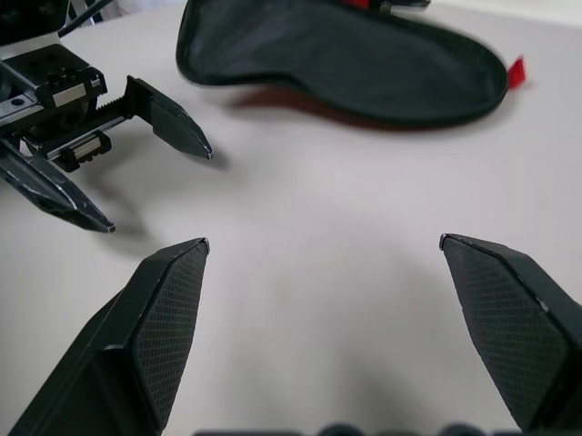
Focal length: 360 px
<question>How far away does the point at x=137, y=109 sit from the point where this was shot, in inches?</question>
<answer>9.9 in</answer>
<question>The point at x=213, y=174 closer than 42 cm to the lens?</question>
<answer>yes</answer>
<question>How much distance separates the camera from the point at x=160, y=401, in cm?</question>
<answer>6.9 cm</answer>
